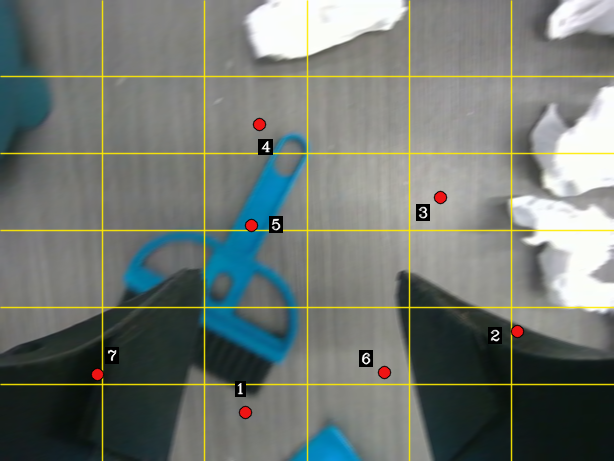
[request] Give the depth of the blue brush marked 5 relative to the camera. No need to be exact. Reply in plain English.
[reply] It's 22 cm away.
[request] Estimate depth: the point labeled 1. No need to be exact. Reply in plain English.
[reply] Around 24 cm.
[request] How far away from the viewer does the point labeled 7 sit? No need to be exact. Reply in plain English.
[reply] The point labeled 7 sits about 7 cm away.
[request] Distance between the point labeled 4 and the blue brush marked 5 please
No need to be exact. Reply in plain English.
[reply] About 6 cm apart.
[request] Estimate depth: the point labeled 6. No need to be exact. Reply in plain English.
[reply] Its depth is about 24 cm.
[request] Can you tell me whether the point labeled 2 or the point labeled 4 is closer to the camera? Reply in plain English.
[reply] The point labeled 2 is the nearer one.
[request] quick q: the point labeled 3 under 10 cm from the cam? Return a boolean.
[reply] false
